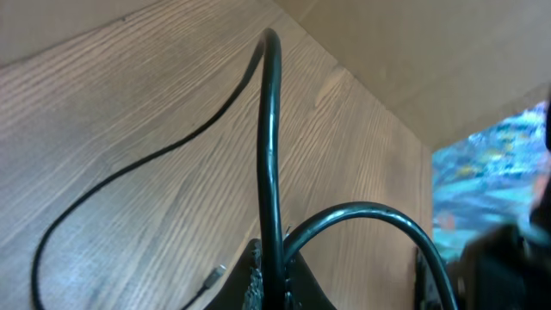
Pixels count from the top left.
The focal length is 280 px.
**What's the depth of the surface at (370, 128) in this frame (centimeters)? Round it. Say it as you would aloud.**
seventy-five centimetres

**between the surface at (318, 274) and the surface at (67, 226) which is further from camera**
the surface at (318, 274)

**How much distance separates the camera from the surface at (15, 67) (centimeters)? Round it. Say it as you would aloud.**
thirty-five centimetres

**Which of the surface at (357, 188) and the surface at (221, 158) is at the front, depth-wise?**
the surface at (221, 158)

